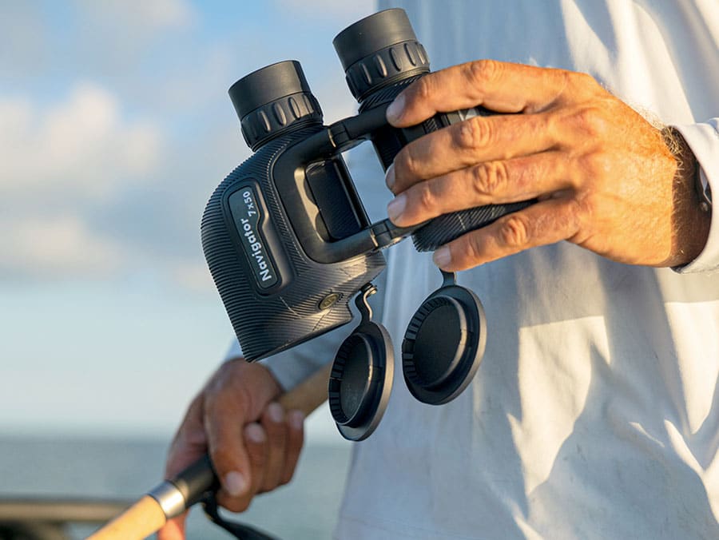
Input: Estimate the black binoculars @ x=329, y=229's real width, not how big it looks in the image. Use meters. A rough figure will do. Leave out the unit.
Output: 0.19
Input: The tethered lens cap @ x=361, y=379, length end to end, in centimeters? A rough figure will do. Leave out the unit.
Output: 8
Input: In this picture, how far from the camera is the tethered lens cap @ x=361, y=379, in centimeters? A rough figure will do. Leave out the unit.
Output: 73
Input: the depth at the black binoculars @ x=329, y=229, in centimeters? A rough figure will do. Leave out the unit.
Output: 72
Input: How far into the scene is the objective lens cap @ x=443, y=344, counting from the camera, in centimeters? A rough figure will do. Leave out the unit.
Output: 71
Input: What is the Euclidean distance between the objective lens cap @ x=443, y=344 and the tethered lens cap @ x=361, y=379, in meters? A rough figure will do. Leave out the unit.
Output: 0.05
